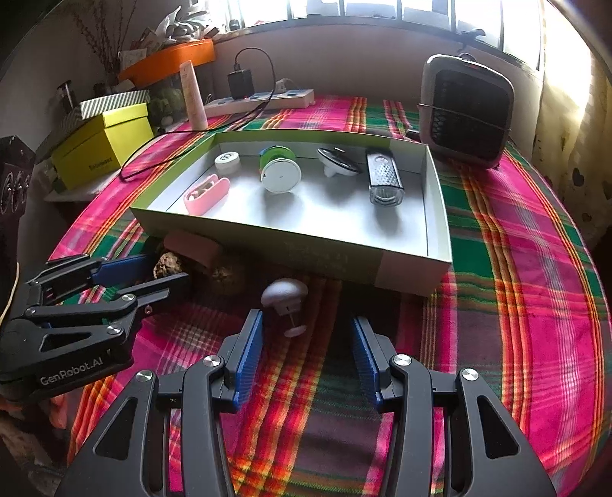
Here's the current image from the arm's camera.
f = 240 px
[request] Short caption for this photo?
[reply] Robot grippers at a plaid-covered table
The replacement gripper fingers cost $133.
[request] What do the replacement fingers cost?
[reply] $133
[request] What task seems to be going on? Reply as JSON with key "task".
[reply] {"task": "sorting small objects into a box"}
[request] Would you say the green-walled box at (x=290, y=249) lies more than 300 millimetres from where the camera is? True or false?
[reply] false
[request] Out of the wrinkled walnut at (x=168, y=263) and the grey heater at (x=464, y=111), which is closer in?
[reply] The wrinkled walnut is the nearer one.
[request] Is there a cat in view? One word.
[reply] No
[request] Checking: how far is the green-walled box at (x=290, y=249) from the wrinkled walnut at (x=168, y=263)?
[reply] My estimate is 79 millimetres.
